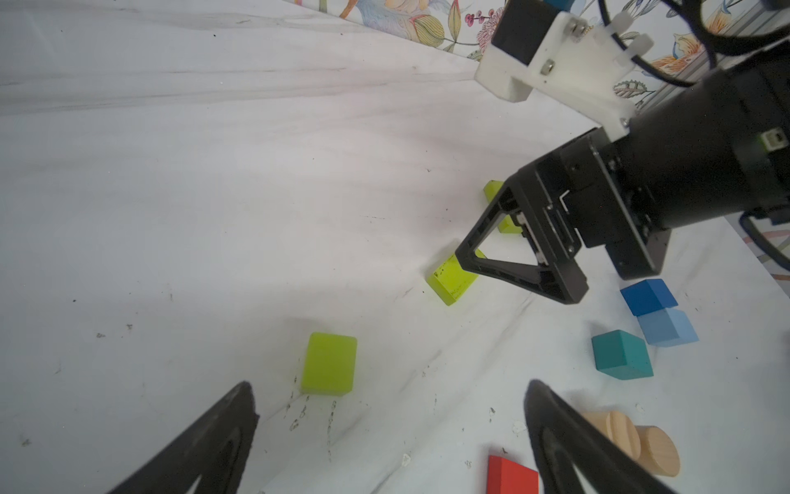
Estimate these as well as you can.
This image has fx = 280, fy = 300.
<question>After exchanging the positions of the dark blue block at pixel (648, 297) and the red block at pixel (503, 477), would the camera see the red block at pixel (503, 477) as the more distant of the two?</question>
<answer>yes</answer>
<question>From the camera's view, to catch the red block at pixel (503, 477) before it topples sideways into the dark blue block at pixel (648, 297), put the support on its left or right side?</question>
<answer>right</answer>
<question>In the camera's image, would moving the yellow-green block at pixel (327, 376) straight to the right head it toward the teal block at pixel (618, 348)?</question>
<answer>yes</answer>
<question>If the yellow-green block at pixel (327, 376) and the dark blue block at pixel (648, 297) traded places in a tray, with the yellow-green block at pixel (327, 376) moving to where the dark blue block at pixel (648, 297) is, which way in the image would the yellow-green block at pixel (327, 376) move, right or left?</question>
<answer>right</answer>
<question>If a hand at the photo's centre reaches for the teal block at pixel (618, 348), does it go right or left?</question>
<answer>right</answer>
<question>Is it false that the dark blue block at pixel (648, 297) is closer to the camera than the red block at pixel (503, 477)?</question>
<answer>yes</answer>
